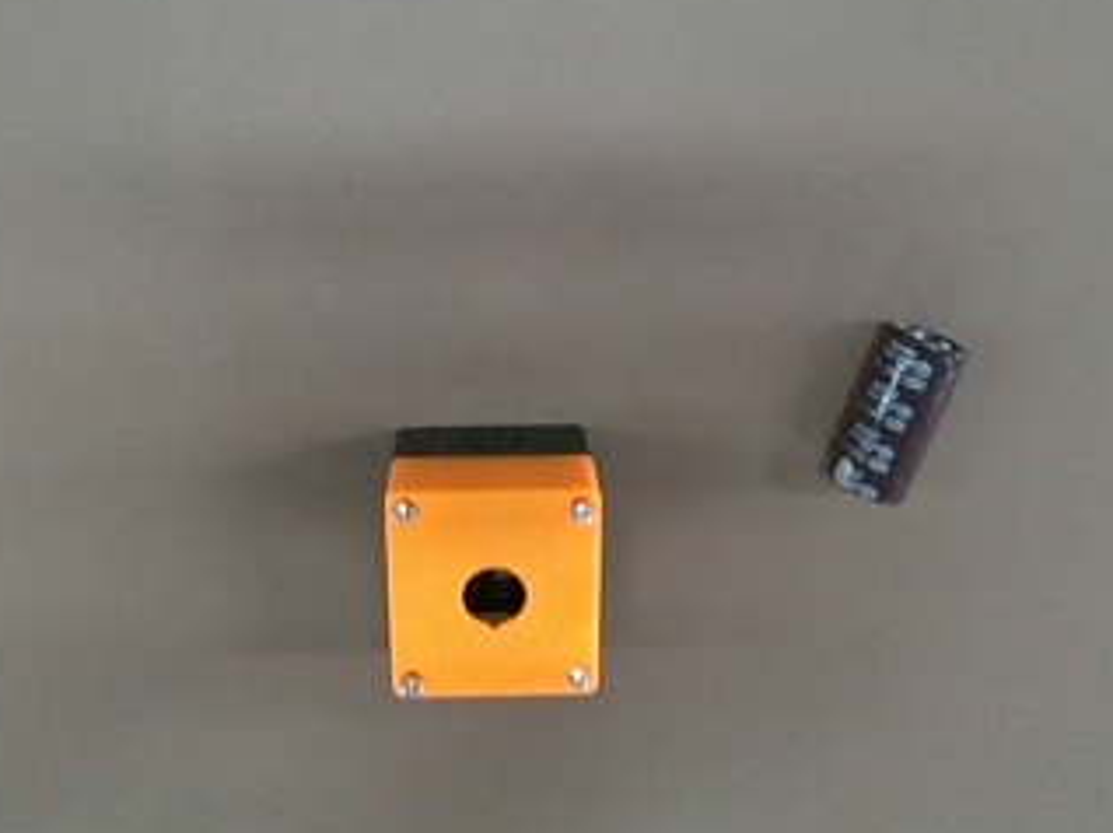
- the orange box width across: 7 centimetres
